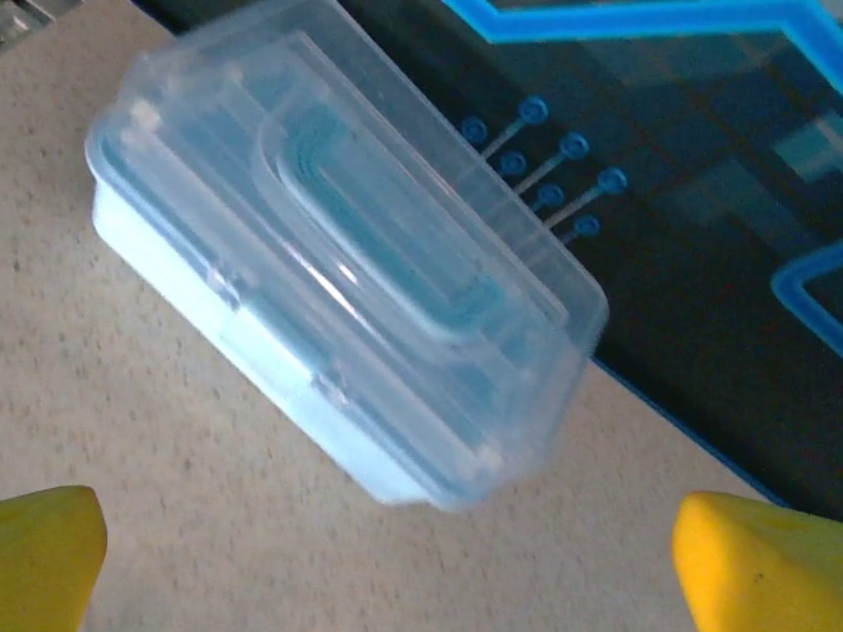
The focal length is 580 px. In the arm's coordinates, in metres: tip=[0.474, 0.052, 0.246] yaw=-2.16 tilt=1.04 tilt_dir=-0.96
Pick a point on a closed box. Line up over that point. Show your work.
Closed box: at (239, 334)
Going straight down, the gripper lands at: (132, 567)
Gap right in the picture ≈ 0.018 m
Gap up in the picture ≈ 0.101 m
Picture right, in the arm's axes = (cos(yaw), sin(yaw)) = (cos(-2.16), sin(-2.16)) = (-0.556, -0.831)
Picture up, in the arm's axes = (-sin(yaw), cos(yaw)) = (0.831, -0.556)
Move = gap right × picture right + gap up × picture up = 0.018 × (-0.556, -0.831) + 0.101 × (0.831, -0.556) = (0.074, -0.071) m
New position = tip + move = (0.474, 0.052) + (0.074, -0.071) = (0.548, -0.019) m
Distance to move = √(0.074² + (-0.071)²) = 0.103 m
Lined up before moving (within 0.02 m)? 0.103 ≥ 0.02, so no
